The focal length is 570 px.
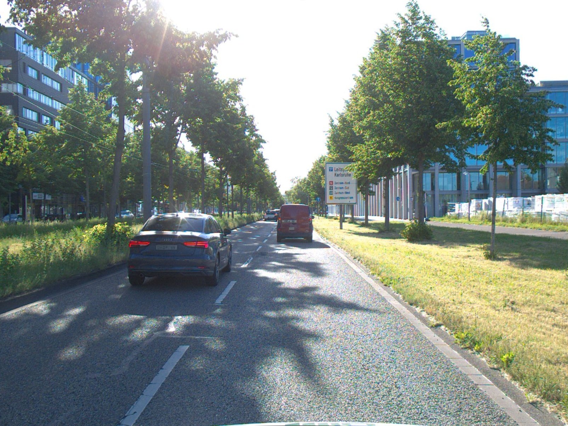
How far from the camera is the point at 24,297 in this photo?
29.8 feet

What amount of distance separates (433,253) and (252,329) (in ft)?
42.8

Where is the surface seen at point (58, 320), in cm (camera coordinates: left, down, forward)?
(309, 140, 797)

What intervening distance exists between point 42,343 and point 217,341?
1.97m

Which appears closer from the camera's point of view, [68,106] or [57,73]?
[57,73]

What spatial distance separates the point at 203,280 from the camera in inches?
418

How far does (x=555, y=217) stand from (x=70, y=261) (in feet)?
107

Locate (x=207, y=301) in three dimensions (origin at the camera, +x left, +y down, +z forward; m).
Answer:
(1.27, 1.38, 9.50)

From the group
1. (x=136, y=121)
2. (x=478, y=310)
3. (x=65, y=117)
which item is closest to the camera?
(x=478, y=310)

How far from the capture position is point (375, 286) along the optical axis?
11316mm

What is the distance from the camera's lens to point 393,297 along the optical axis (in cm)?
990

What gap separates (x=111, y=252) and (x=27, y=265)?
14.4 feet

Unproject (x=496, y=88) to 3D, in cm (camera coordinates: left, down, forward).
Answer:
(-665, -371, 1777)

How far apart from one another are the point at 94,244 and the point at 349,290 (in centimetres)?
785

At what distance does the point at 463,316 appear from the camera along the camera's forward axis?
752 cm

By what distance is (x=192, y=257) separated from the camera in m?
10.2

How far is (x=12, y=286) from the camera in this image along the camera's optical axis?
29.8 feet

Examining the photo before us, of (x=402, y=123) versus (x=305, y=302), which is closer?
(x=305, y=302)

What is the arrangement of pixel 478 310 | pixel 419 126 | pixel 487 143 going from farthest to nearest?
pixel 419 126 > pixel 487 143 > pixel 478 310

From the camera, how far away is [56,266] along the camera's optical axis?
38.2 feet

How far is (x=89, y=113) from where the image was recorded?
47.3 m

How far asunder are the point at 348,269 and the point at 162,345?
8.38m
